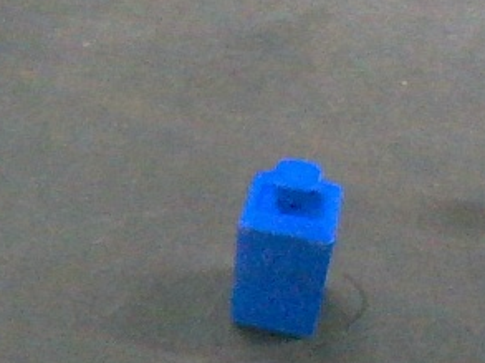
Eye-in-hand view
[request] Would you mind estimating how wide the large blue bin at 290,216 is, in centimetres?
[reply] 4.6 cm
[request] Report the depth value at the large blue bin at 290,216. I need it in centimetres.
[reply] 32.2 cm
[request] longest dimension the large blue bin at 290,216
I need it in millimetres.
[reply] 93 mm
